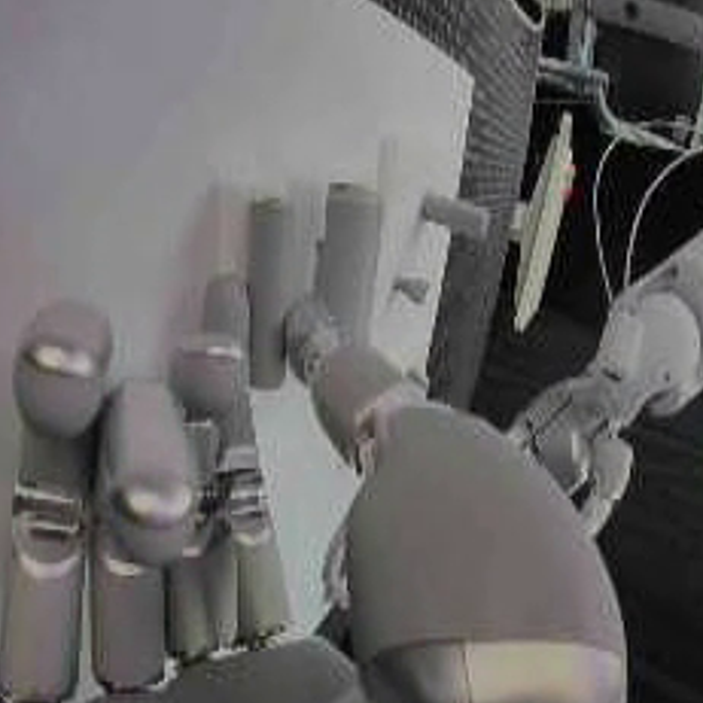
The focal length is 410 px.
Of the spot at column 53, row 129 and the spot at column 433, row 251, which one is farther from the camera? The spot at column 433, row 251
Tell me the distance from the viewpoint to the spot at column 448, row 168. 30.4 cm
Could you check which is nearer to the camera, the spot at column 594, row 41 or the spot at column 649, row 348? The spot at column 649, row 348
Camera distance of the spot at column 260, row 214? 13.3 cm
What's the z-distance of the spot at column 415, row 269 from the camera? 28.7 cm
